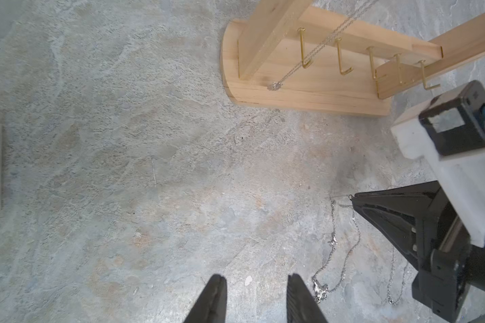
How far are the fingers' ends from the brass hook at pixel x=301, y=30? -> around 0.171 meters
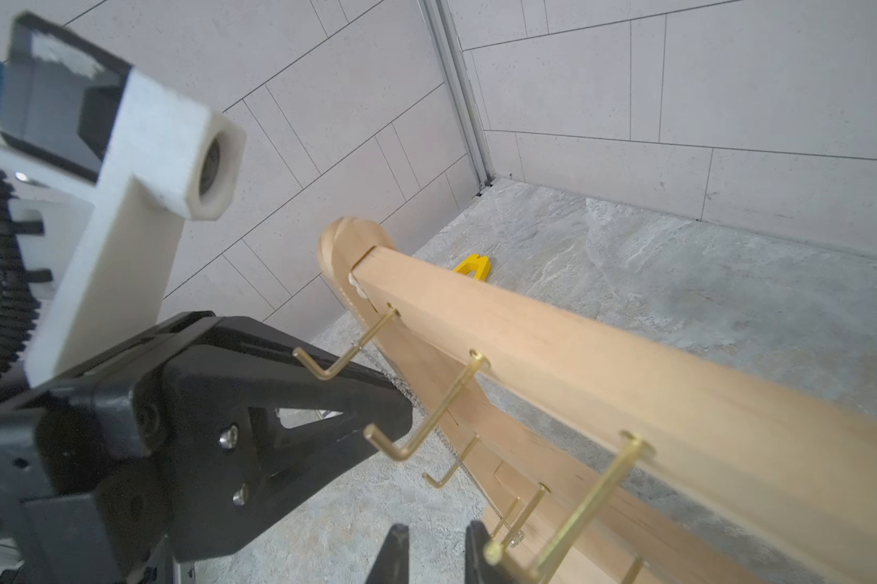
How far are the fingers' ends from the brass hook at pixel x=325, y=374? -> around 0.060 meters
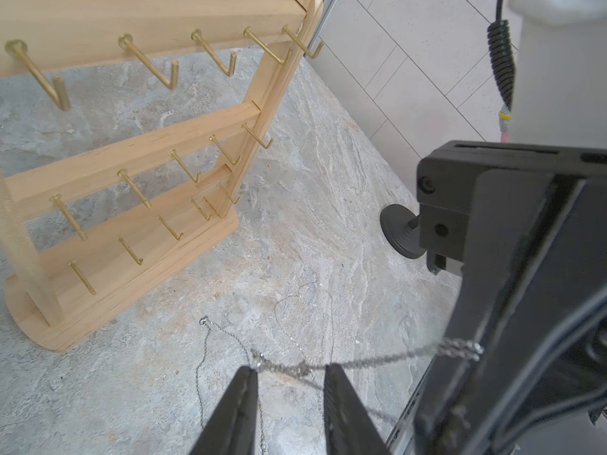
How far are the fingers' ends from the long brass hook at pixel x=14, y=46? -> around 0.140 meters
